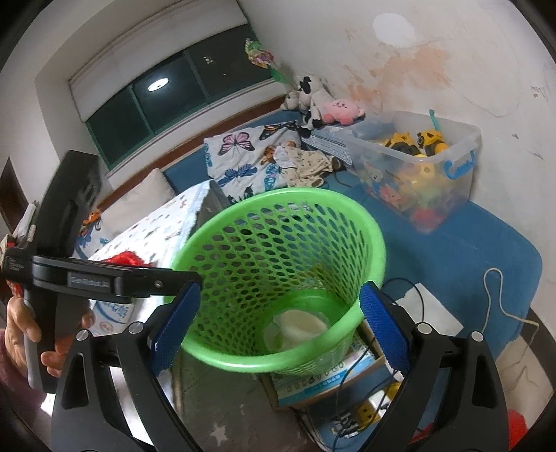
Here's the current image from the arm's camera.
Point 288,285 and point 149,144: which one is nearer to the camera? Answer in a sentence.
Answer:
Of point 288,285 and point 149,144, the camera is closer to point 288,285.
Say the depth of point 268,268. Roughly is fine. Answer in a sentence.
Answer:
The camera's distance to point 268,268 comes out to 406 millimetres.
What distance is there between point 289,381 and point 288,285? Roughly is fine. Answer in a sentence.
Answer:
The estimated distance from point 288,285 to point 289,381 is 201 millimetres.
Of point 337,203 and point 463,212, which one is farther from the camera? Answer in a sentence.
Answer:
Depth comparison of point 463,212 and point 337,203: the farther is point 463,212.
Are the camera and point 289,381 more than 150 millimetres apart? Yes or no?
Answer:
Yes.
